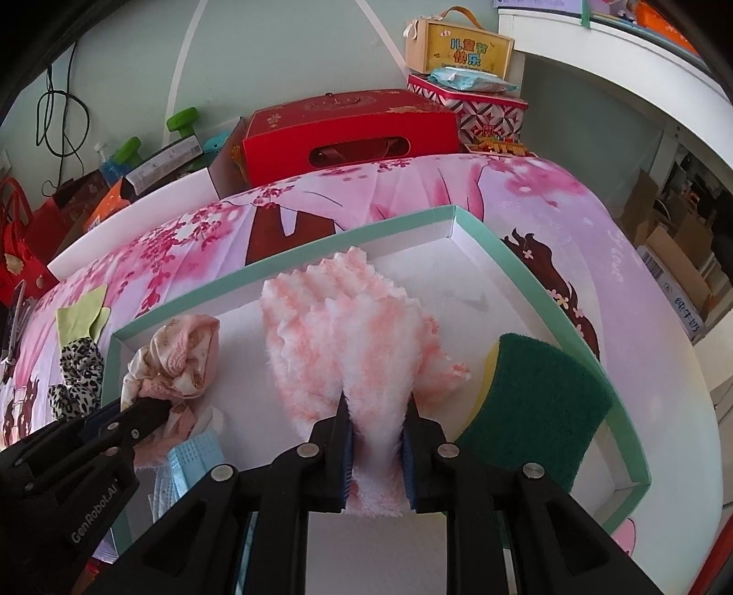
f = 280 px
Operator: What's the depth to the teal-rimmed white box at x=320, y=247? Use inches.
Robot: Maybe 7.2 inches.
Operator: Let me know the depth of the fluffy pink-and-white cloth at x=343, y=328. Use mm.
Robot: 108 millimetres, roughly.
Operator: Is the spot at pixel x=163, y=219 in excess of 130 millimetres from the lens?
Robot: yes
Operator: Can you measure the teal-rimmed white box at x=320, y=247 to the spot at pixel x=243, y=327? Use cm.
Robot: About 7.6 centimetres apart.
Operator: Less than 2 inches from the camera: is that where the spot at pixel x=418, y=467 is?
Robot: no
